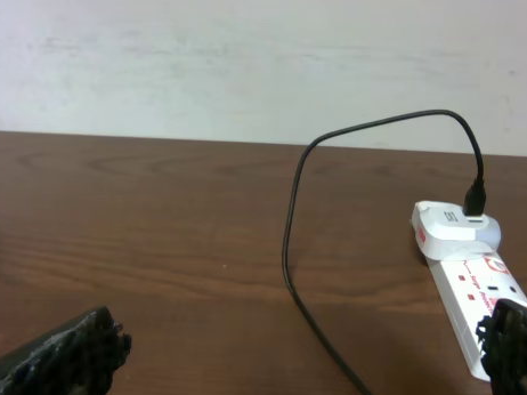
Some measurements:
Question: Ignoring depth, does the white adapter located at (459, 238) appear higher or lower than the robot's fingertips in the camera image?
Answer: The white adapter located at (459, 238) is higher in the camera image.

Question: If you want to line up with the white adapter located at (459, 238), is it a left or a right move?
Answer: Looks like right.

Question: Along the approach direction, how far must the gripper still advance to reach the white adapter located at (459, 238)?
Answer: Around 21.1cm forward.

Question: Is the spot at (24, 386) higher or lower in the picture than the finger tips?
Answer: In the picture, the spot at (24, 386) appears lower than the finger tips.

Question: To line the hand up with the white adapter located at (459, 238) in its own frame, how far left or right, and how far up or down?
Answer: The gripper should go 14.3cm right and 9.1cm down.

